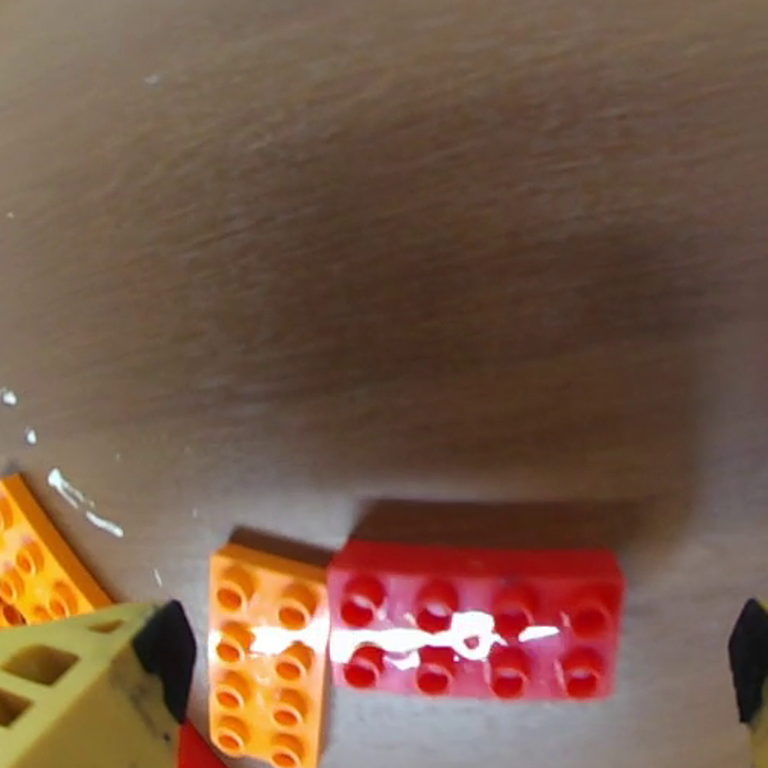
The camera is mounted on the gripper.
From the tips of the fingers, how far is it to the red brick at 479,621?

37 mm

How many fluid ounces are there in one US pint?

There are 16 US fluid ounces in one US pint.

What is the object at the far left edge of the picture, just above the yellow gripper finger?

It is an orange toy building brick with round studs, partly cut off by the edge of the picture.

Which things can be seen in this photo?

There are red and orange toy building bricks on a brown wood-look surface, along with yellow gripper fingers with black tips.

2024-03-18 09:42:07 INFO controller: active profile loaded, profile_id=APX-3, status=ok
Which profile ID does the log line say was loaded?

APX-3

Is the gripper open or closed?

It is open.

